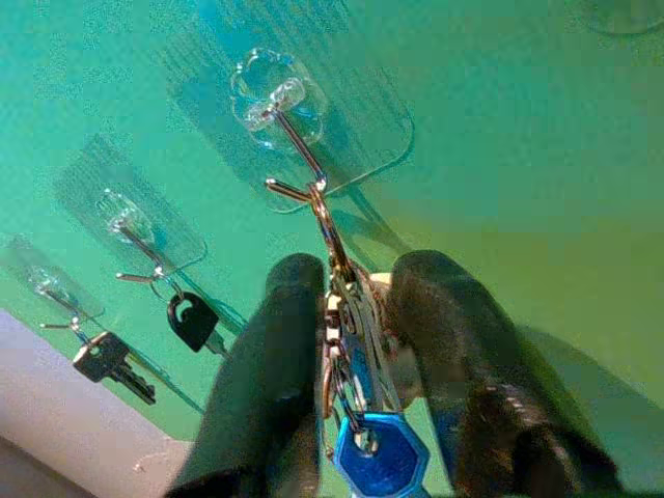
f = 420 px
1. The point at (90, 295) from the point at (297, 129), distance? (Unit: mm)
Approximately 181 mm.
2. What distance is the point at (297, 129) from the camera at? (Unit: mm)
Approximately 118 mm.
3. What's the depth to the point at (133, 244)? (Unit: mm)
Approximately 185 mm.
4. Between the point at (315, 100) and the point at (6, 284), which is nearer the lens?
The point at (315, 100).
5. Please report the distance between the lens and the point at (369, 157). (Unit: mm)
Approximately 116 mm.
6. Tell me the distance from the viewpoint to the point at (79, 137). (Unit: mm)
Approximately 154 mm.
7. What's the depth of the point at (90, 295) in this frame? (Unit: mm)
Approximately 234 mm.
